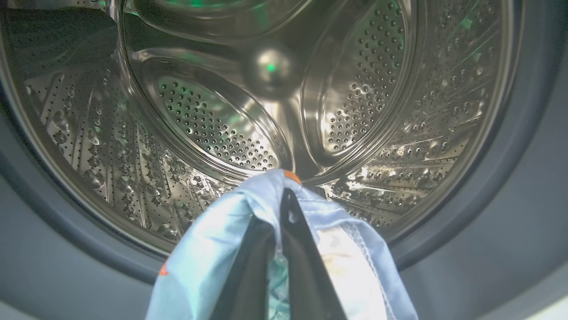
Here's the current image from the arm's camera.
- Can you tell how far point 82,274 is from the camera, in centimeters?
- About 13.6 cm.
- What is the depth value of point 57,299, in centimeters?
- 11.7 cm, roughly.
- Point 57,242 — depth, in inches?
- Estimated at 5.2 in.
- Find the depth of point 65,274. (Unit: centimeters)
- 12.8 cm, roughly.
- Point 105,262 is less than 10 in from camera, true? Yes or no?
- Yes.
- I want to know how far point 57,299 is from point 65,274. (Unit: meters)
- Around 0.015 m, point to point.
